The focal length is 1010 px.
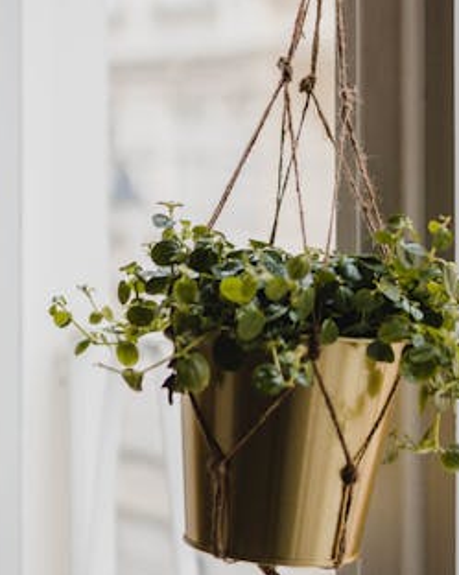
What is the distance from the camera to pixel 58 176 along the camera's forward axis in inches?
60.9

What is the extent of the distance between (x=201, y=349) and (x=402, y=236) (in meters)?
0.17

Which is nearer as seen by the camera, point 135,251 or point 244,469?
point 244,469

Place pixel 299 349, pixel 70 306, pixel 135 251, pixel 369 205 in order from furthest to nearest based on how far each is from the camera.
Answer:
pixel 135 251
pixel 70 306
pixel 369 205
pixel 299 349

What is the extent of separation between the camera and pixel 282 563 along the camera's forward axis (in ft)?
2.18

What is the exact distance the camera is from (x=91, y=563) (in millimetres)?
1526

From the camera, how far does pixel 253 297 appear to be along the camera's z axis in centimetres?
64

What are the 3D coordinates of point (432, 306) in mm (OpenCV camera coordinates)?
(136, 13, 672)

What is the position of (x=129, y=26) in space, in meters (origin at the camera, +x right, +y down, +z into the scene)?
(-0.41, -1.07, 4.19)

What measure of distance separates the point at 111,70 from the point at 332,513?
4.16 ft

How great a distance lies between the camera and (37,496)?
1.51 meters

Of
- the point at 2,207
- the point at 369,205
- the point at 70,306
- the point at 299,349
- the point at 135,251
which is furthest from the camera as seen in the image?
the point at 135,251

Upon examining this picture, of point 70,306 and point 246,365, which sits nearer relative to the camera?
point 246,365

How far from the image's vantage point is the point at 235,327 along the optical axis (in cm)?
66

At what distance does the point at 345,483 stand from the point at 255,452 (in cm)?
6

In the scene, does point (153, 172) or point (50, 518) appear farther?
point (153, 172)

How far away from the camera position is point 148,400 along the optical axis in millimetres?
2687

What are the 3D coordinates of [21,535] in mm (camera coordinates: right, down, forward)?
(-278, 332, 1385)

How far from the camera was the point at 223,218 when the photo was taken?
7.31 ft

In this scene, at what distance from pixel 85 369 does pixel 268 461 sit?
1039mm

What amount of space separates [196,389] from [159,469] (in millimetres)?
2588

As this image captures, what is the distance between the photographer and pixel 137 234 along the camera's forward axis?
2.66m

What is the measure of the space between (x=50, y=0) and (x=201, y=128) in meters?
1.60
